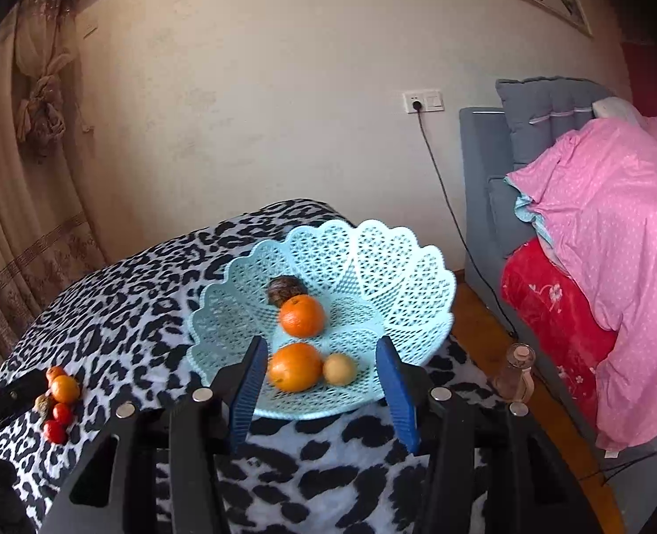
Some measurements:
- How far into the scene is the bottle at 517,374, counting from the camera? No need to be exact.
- 664mm
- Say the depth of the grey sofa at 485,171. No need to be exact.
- 940mm
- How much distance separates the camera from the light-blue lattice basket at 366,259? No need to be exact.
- 283mm
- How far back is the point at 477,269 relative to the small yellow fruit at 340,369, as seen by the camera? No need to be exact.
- 977mm
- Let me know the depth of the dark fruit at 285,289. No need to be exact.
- 246mm
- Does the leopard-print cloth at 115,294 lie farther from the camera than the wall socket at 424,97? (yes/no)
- No
